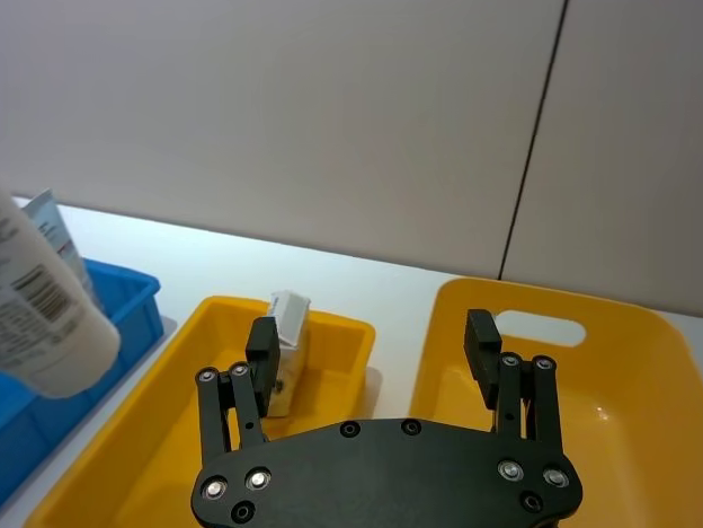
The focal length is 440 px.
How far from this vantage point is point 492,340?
16.6 cm

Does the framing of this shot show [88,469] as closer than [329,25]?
Yes

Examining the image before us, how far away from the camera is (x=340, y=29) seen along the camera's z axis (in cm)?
44.8

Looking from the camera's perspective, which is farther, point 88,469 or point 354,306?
point 354,306

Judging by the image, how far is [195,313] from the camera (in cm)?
43.7

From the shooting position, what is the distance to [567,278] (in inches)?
21.94

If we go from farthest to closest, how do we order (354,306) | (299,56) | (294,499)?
(354,306)
(299,56)
(294,499)

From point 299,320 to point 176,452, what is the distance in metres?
0.161

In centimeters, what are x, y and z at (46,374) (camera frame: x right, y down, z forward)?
(-14.0, 5.1, 20.3)

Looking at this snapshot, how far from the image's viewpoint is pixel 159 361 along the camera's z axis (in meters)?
0.387

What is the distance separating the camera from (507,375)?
0.152 meters

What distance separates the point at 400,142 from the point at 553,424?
41.9cm

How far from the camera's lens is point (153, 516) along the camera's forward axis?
0.347 meters

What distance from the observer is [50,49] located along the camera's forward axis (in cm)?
56.3

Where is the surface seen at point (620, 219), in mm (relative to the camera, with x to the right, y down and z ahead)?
(299, -50, 486)

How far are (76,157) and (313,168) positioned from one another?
386 mm

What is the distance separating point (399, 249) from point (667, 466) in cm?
37.0

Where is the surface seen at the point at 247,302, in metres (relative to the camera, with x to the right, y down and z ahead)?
(-0.105, 0.039, 0.447)

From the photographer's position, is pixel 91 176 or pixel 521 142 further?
pixel 91 176

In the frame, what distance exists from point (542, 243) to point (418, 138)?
200 millimetres

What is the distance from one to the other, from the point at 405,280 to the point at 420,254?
45 mm

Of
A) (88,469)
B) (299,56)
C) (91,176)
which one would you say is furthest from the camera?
(91,176)

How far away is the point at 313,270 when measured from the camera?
1.969ft
